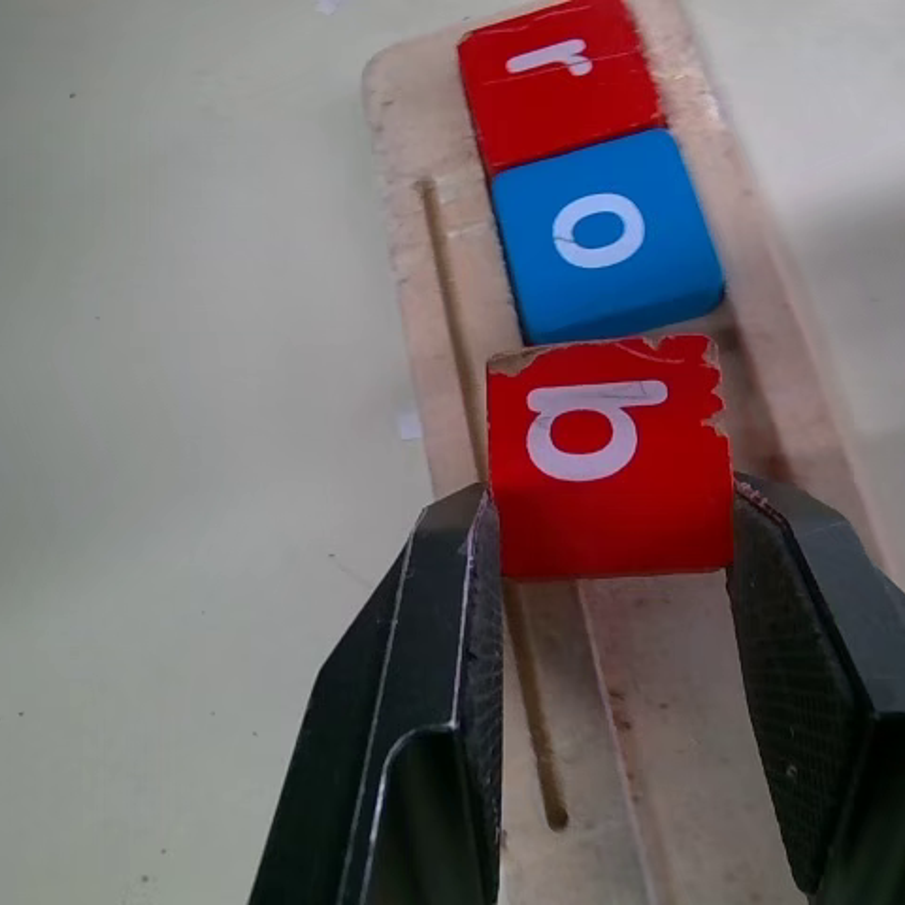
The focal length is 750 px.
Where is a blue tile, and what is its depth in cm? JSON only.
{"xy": [600, 221], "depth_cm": 12.1}
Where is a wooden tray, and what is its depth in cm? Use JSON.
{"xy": [634, 783], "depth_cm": 10.1}
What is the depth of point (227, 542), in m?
0.126
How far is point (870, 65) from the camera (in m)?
0.134
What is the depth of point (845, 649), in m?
0.063
